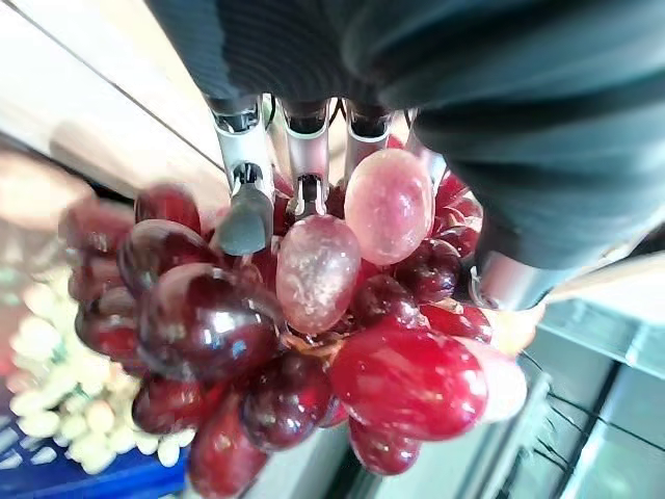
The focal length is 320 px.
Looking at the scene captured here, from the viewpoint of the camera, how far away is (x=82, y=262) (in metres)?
0.12

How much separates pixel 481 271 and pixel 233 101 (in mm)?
82

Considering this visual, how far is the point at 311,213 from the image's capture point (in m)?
0.14

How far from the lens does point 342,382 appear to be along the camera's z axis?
8.5cm

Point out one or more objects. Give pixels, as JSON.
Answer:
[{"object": "berries", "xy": [302, 313]}]

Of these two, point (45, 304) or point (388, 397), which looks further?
point (45, 304)

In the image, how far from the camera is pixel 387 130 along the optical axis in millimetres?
120

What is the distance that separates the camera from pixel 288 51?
0.06m

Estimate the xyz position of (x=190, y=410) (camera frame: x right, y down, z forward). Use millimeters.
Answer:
(-43, 41, 94)

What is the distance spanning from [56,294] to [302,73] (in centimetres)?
36.0

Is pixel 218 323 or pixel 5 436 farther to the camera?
pixel 5 436

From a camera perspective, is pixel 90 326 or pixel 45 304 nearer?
pixel 90 326

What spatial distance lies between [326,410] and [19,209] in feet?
1.05

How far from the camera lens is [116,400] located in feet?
1.04

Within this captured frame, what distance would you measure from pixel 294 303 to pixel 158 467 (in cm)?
38.1

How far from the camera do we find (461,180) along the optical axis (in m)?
0.06

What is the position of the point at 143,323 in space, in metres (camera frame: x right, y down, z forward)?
(-0.047, 0.013, 0.079)

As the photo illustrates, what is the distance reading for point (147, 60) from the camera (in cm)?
18.7
